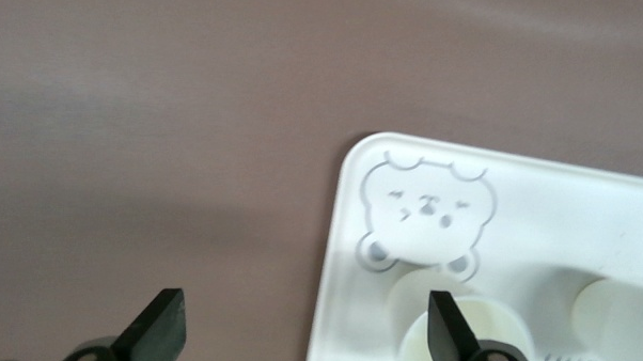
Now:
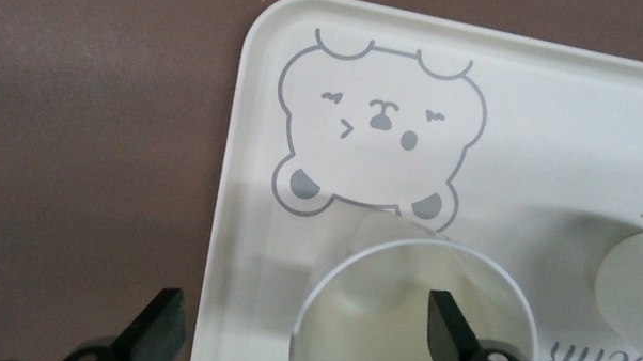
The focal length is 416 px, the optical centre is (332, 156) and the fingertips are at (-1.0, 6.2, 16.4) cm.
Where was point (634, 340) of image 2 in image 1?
[599, 353]
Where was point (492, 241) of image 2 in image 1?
[502, 287]
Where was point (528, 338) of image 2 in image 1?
[527, 351]
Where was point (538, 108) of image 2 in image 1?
[530, 198]
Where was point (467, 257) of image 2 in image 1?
[487, 301]
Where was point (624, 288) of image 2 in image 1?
[590, 318]
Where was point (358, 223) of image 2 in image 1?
[413, 277]
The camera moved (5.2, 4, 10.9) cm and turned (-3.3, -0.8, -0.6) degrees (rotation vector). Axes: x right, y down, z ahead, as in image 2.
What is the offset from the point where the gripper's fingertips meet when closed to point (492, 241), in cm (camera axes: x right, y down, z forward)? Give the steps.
Same point in image 1: (502, 287)
Lens distortion: small
Without the rotation = (502, 287) rotated by (3.3, 0.8, 0.6) degrees = (505, 264)
Disparity in y = 264 - 241 = 23 px
Pixels from centre = 264 - 156 = 108 px
Depth = (focal length × move down - pixels from centre × move ahead) / disparity = (416 × 4 - 108 × 10.9) / 23 = (1664 - 1177.2) / 23 = 486.8 / 23 = 21.2 cm
Right of the camera = (x - centre x) × depth / focal length = (492 - 332) × 21.2 / 416 = 8.2 cm
Down from the camera = (y - centre y) × depth / focal length = (241 - 156) × 21.2 / 416 = 4.3 cm
Offset = (right, down, depth) - fingertips = (8.2, 4.3, 21.2) - (-1.0, 6.2, 16.4) = (9.2, -1.9, 4.8) cm
Between the fingers? no
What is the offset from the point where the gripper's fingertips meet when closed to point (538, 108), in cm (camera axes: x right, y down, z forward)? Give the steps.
Same point in image 1: (530, 198)
Lens distortion: small
Without the rotation = (530, 198) rotated by (3.3, 0.8, 0.6) degrees = (536, 176)
Disparity in y = 176 - 108 = 68 px
Pixels from centre = 176 - 156 = 20 px
Depth = (focal length × move down - pixels from centre × move ahead) / disparity = (416 × 4 - 20 × 10.9) / 68 = (1664 - 218) / 68 = 1446 / 68 = 21.3 cm
Right of the camera = (x - centre x) × depth / focal length = (538 - 332) × 21.3 / 416 = 10.5 cm
Down from the camera = (y - centre y) × depth / focal length = (108 - 156) × 21.3 / 416 = -2.5 cm
Offset = (right, down, depth) - fingertips = (10.5, -2.5, 21.3) - (-1.0, 6.2, 16.4) = (11.5, -8.7, 4.9) cm
Between the fingers? no
